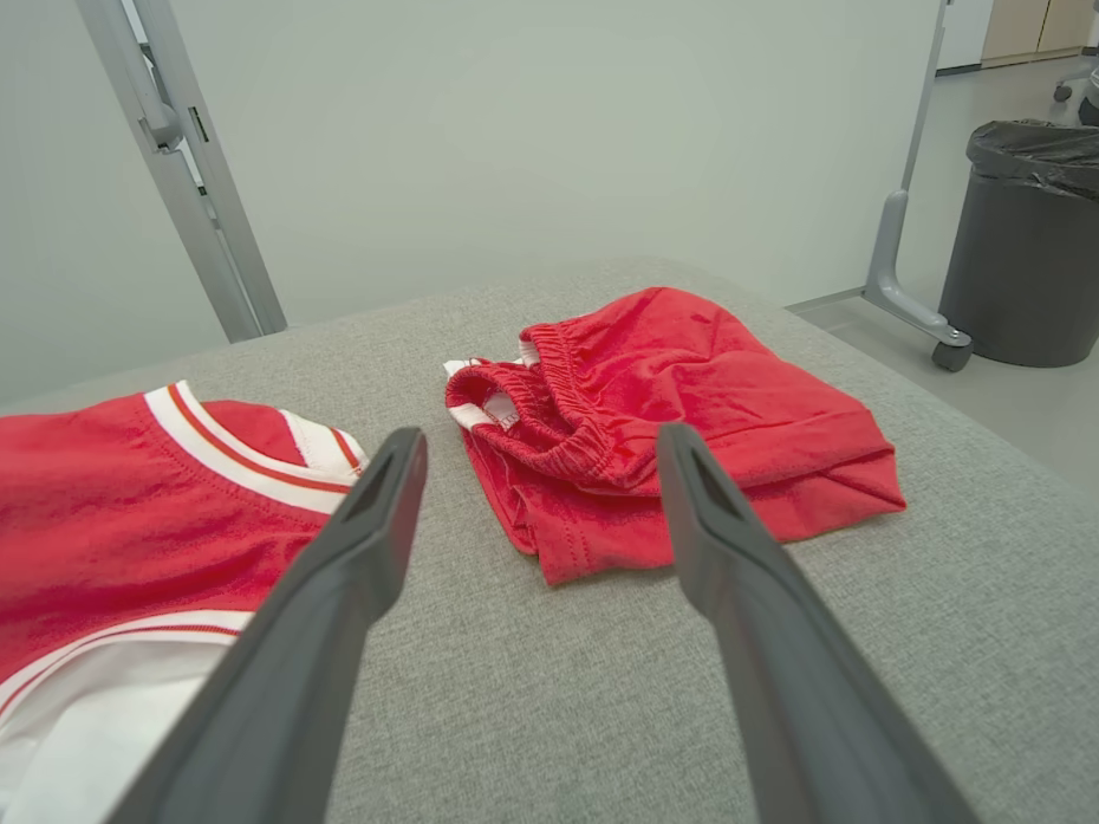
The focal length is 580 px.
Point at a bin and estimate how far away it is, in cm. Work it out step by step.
Location: (1064, 245)
Endpoints: (1053, 366), (1092, 127)
Size in the image = sqrt((1092 - 1053)**2 + (366 - 127)**2) = 242 px
True size ~ 37.0 cm
Depth = focal length * true size / size in the image = 580 * 37.0 / 242 = 88.7 cm
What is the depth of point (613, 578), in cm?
22.4
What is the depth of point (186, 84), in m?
0.590
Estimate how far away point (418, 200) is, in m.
0.720
